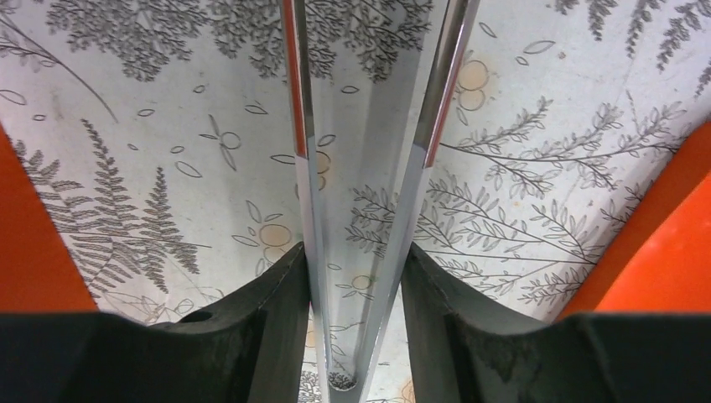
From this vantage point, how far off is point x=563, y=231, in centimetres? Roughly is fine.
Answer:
The camera is separated from point x=563, y=231 by 15 centimetres.
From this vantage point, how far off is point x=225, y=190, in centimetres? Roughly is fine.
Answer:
The camera is separated from point x=225, y=190 by 14 centimetres.
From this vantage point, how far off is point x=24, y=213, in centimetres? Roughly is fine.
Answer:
The camera is separated from point x=24, y=213 by 13 centimetres.
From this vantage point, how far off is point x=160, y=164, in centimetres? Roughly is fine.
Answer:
The camera is separated from point x=160, y=164 by 13 centimetres.
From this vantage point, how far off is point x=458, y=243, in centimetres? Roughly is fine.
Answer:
The camera is separated from point x=458, y=243 by 15 centimetres.
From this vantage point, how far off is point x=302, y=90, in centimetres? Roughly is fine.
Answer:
The camera is separated from point x=302, y=90 by 12 centimetres.
